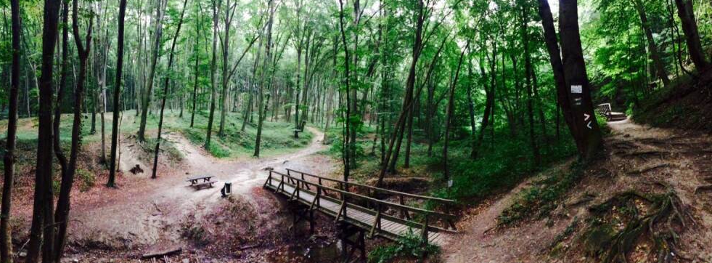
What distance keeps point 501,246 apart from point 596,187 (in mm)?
2422

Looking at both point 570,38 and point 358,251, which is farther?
point 358,251

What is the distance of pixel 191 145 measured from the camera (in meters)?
22.2

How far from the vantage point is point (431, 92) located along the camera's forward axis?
20609 millimetres

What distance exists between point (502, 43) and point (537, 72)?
122 inches

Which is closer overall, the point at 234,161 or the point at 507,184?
the point at 507,184

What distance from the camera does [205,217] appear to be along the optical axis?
1241cm

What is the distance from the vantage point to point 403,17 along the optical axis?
44.4ft

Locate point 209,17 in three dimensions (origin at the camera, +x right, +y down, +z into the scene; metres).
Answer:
(-9.73, -7.54, 21.66)

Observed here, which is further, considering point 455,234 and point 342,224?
point 342,224

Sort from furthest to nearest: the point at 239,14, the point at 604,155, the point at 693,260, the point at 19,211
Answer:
the point at 239,14 → the point at 19,211 → the point at 604,155 → the point at 693,260

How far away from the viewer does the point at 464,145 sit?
68.6 ft

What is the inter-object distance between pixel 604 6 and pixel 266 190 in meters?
15.5

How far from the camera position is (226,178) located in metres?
17.2

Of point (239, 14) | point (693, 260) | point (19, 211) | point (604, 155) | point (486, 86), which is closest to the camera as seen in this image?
point (693, 260)

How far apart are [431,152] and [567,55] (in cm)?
1282

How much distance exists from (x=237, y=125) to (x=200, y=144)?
7.87 m

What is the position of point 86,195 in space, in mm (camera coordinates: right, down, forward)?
(-10781, 2539, 13009)

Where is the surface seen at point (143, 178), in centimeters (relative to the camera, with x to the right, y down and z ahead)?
(-1076, 237, 1648)

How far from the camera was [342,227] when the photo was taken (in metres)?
10.8

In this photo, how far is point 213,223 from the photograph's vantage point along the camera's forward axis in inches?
485

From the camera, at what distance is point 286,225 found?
13393 millimetres

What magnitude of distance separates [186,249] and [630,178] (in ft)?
41.1
